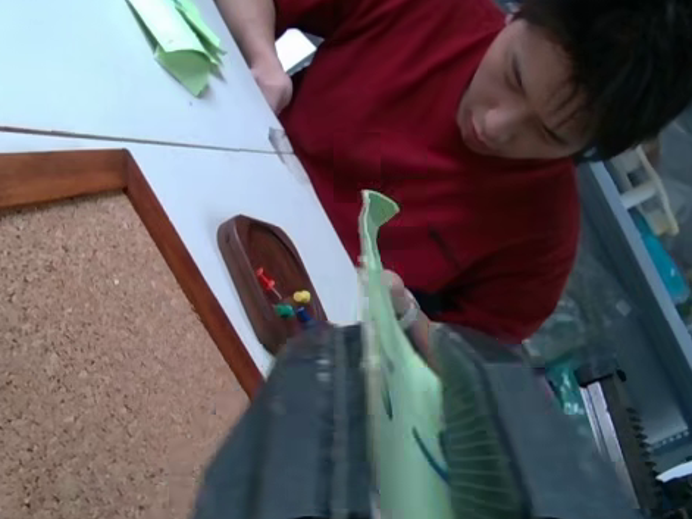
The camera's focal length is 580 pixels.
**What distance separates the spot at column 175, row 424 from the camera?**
8.0 inches

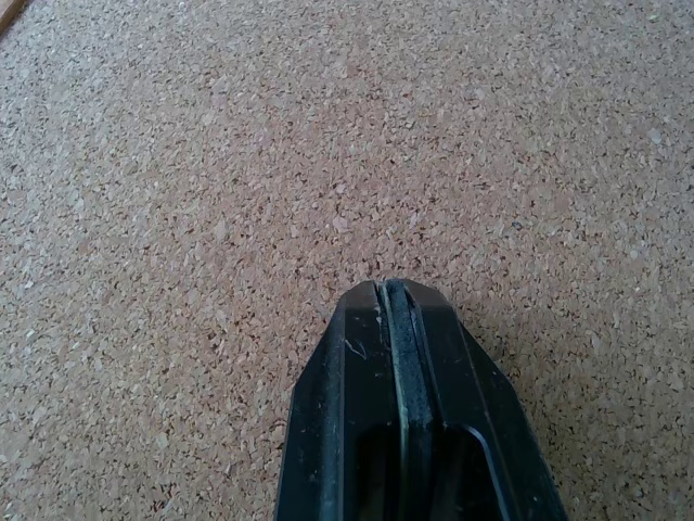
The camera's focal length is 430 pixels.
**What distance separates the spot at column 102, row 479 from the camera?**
3.8 inches

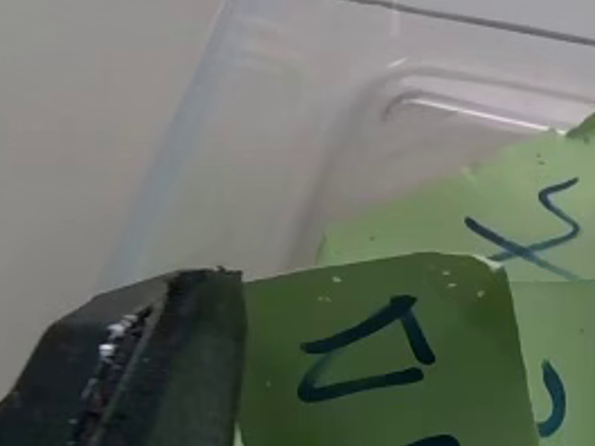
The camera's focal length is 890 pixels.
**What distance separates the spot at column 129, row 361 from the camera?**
2.8 inches

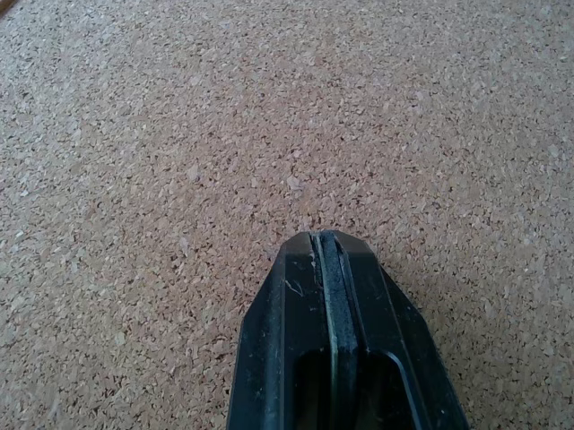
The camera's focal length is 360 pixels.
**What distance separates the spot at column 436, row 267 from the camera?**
4.1 inches

